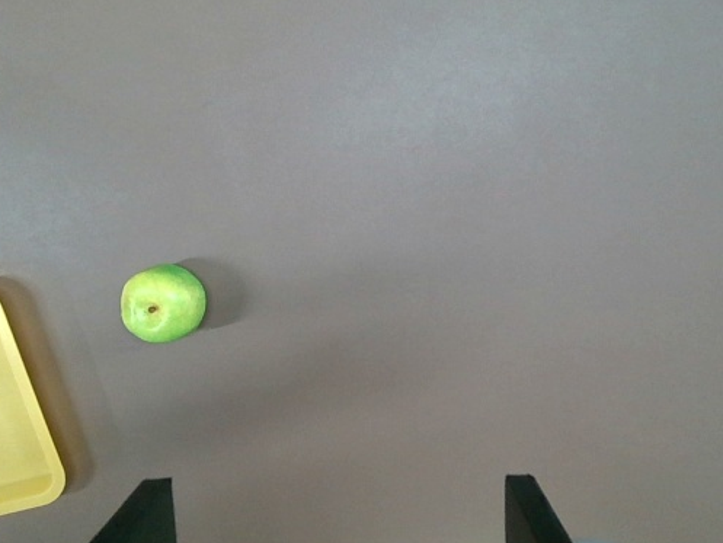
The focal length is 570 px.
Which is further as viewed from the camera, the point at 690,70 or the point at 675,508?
the point at 675,508

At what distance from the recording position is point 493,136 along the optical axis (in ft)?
1.92

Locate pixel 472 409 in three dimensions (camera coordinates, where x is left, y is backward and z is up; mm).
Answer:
(-126, -635, -157)

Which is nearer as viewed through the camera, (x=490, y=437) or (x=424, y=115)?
(x=424, y=115)

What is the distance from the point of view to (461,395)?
0.63 meters

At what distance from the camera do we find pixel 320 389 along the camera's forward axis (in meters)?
0.64

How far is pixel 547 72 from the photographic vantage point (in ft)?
1.88

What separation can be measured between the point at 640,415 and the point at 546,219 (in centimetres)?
25.4

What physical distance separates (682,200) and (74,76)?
652mm

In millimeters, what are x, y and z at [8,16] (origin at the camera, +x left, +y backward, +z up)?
(360, -584, 260)

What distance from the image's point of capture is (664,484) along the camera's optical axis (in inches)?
25.26

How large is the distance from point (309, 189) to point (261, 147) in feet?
0.22

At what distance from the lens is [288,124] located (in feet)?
1.94

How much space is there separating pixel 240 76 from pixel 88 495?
0.52 m

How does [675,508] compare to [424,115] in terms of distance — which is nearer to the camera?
[424,115]

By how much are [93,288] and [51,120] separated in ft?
0.60

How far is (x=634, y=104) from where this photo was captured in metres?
0.57

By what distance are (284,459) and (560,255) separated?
1.275ft

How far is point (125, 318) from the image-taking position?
1.852 feet

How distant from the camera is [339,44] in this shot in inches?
22.68

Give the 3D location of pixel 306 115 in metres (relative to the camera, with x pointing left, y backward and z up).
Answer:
(0.057, -0.589, 0.161)
